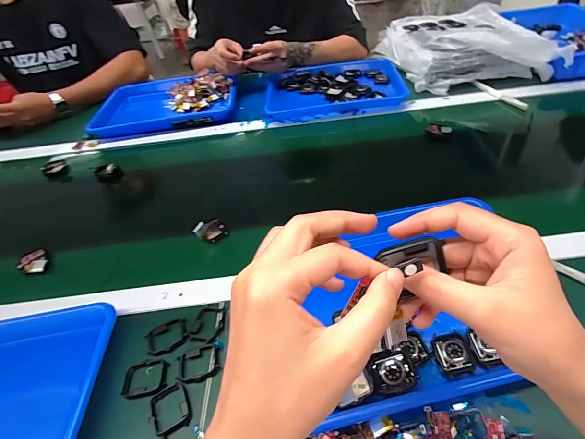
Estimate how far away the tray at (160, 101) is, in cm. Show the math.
Endpoints: (91, 118), (235, 96)
Real size ≈ 36.7 cm
Size in the image = √((235 - 91)² + (118 - 96)²) = 146 px
Focal length ≈ 340 px
Distance from the camera = focal length · real size / size in the image = 340 · 36.7 / 146 = 85.5 cm
